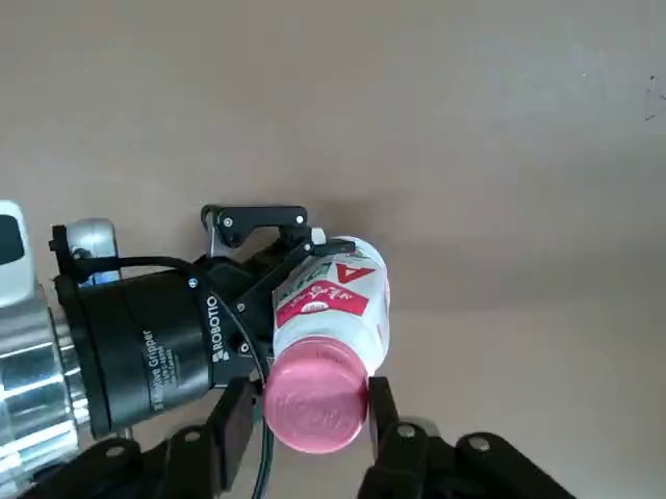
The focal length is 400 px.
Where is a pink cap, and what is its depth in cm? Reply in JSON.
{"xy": [315, 404], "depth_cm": 15.3}
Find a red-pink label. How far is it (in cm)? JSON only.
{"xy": [323, 295], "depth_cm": 20.0}
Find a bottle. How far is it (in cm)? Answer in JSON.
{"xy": [331, 335], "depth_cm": 17.4}
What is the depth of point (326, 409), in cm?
15.3
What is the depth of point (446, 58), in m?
0.30
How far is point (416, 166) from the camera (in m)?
0.32
